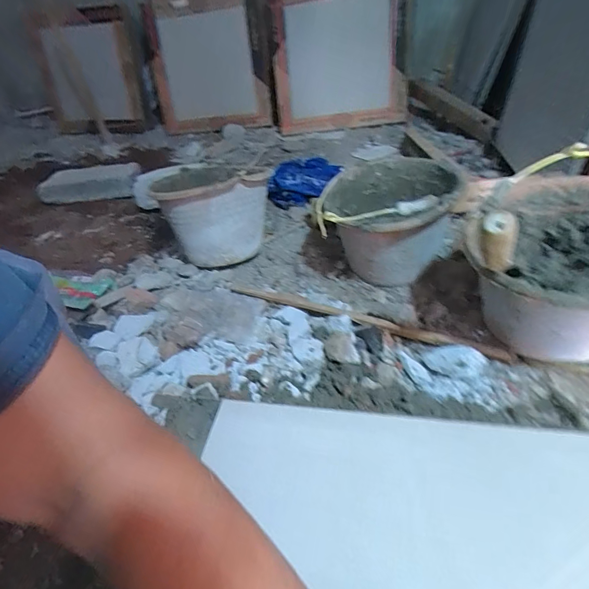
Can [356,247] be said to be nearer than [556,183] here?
No

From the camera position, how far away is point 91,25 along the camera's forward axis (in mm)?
1994

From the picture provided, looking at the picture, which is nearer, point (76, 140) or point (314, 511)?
point (314, 511)

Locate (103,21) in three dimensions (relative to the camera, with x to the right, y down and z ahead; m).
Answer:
(-1.072, -1.537, 2.051)

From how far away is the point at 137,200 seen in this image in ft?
3.89

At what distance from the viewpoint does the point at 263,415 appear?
1.670ft

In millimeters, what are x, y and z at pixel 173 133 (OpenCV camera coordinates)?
(-723, -959, 2180)

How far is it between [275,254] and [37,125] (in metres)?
2.19

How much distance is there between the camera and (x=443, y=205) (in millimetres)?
638

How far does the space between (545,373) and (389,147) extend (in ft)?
4.28

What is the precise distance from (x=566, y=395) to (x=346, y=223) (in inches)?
16.76

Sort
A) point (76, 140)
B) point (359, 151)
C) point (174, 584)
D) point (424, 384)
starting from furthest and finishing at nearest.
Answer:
point (76, 140), point (359, 151), point (424, 384), point (174, 584)

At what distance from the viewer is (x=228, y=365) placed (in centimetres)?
65.3

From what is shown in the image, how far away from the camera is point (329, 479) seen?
19.70 inches

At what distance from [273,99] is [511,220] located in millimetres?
1940

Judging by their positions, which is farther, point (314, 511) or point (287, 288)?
point (287, 288)

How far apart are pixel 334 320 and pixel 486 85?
1.39 m

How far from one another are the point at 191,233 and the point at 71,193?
34.18 inches

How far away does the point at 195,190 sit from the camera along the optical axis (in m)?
0.76

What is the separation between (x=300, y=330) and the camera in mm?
712

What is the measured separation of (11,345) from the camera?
0.16m

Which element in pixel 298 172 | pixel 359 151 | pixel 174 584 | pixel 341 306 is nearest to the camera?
pixel 174 584

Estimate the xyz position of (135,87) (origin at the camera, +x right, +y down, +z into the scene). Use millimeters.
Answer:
(-951, -1237, 2182)
